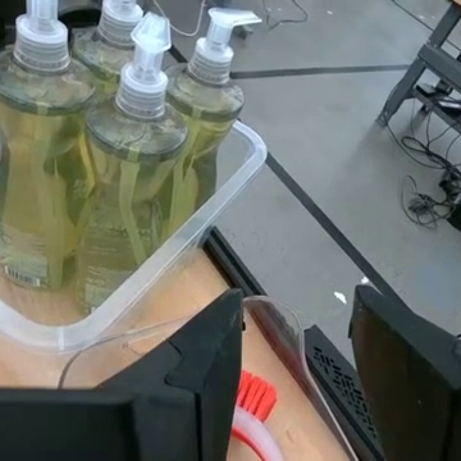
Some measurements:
delta to the red brush at 255,392 (gripper frame) = left: 0.9 cm, down: 17.9 cm, forward: 16.8 cm
